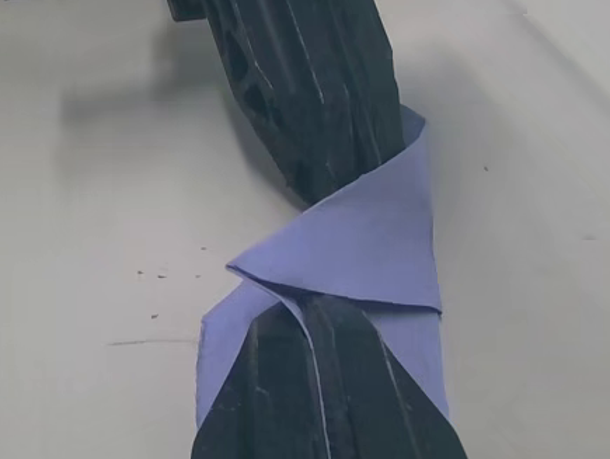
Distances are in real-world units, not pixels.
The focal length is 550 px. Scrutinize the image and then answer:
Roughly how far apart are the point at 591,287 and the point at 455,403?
4.3 cm

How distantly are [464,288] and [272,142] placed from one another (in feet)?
0.16

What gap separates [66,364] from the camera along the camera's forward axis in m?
0.10

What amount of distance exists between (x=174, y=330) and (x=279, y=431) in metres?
0.04

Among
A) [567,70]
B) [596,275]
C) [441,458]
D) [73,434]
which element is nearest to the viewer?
[441,458]

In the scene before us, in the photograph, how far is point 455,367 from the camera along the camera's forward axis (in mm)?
100

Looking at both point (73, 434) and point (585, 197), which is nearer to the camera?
point (73, 434)

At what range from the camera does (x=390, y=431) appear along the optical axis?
6.4 centimetres

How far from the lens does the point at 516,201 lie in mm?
132

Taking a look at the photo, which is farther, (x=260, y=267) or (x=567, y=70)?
(x=567, y=70)

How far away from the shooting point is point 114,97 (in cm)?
14.7

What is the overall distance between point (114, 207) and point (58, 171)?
19 millimetres

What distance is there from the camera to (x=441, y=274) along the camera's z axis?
0.11m

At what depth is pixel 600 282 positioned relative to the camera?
4.63 inches

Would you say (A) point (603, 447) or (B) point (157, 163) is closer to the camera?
(A) point (603, 447)

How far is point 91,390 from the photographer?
0.09 meters

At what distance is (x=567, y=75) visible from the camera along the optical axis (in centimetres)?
17.2

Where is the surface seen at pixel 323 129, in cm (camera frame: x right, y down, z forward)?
(0.3, -1.9, 10.7)

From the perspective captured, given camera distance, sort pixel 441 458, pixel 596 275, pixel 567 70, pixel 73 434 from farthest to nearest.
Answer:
pixel 567 70, pixel 596 275, pixel 73 434, pixel 441 458

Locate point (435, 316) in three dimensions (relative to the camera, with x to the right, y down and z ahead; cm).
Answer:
(2.4, 1.6, 10.5)

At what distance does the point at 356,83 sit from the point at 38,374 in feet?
0.26

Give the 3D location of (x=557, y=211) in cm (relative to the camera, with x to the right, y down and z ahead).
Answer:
(5.7, -0.4, 13.1)

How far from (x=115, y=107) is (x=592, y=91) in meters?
0.14
